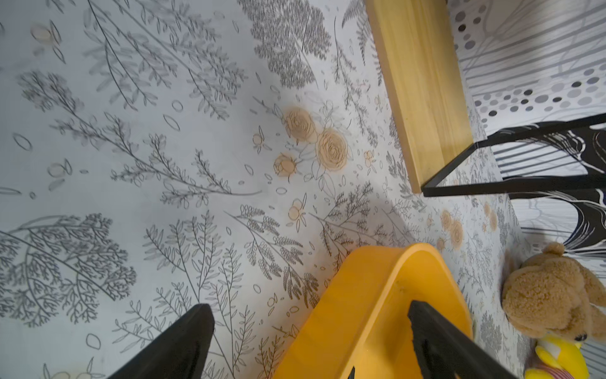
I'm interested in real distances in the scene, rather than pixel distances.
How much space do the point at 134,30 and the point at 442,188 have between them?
0.992ft

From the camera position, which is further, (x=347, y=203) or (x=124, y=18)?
(x=347, y=203)

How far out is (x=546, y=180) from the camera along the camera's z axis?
7.22 inches

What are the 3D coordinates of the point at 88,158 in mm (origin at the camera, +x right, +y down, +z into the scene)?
(-117, -16, 114)

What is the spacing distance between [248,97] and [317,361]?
17.9 centimetres

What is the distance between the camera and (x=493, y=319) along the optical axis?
42.1 centimetres

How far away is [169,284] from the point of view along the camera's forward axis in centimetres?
13.1

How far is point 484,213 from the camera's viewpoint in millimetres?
417

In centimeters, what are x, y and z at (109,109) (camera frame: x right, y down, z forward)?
(-11.1, -4.2, 11.9)

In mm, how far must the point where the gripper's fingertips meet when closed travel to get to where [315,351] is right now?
69

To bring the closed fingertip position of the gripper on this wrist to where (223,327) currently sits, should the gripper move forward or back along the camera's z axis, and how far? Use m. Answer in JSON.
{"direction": "forward", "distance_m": 0.052}

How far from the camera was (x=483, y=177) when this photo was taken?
0.423 metres

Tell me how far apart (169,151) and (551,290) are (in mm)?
616

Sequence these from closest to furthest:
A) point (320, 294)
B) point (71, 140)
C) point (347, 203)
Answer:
point (71, 140), point (320, 294), point (347, 203)

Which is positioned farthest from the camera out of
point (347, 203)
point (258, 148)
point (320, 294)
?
point (347, 203)

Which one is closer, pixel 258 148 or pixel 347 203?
pixel 258 148

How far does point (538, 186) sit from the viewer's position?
188 millimetres

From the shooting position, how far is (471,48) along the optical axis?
0.384 m

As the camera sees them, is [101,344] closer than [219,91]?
Yes

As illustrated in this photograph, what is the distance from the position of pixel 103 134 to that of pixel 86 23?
5.6 centimetres

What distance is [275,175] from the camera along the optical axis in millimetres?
175

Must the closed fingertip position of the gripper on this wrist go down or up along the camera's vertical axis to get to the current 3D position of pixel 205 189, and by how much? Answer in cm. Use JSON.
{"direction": "up", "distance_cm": 5.1}

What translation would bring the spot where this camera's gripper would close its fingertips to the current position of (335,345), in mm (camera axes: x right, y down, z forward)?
(18, 41, 40)

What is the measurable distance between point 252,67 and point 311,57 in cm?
6.3

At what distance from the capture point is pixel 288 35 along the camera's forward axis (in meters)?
0.187

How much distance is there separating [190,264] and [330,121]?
0.535 feet

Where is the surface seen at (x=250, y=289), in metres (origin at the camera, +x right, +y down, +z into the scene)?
(-0.041, 0.069, 0.159)
